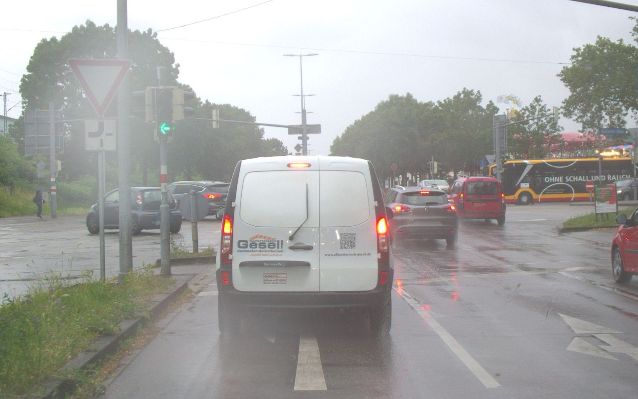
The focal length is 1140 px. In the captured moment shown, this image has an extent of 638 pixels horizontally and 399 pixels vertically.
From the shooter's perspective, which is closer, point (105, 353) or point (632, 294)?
point (105, 353)

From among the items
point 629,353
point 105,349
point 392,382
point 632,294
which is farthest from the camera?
point 632,294

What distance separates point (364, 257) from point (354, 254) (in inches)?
4.1

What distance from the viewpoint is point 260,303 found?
10.6 meters

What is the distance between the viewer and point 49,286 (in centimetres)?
1333

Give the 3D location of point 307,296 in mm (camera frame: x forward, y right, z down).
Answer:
(10602, -91, 930)

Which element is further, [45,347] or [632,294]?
[632,294]

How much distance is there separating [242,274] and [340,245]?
0.96 metres

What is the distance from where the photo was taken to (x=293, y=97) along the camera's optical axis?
10.6m

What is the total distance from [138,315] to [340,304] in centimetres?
221

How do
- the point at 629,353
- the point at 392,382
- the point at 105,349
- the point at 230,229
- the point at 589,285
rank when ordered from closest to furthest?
the point at 392,382
the point at 105,349
the point at 629,353
the point at 230,229
the point at 589,285

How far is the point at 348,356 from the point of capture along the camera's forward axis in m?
10.5

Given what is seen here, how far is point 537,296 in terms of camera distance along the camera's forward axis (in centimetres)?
1549

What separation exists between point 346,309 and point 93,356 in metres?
2.70

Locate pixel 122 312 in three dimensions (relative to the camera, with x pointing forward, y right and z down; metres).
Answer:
(11.47, -1.96, 1.17)

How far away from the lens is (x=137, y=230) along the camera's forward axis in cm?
1603

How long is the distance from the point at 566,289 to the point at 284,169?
7.28 meters

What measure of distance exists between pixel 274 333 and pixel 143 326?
1.33 meters

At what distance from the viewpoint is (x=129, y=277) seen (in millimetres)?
14313

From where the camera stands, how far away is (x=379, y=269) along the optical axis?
10647 millimetres

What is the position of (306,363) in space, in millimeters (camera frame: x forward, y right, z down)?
(10443, -94, 1531)

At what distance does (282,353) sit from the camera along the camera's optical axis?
10.5 metres

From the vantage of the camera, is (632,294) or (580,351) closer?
(580,351)
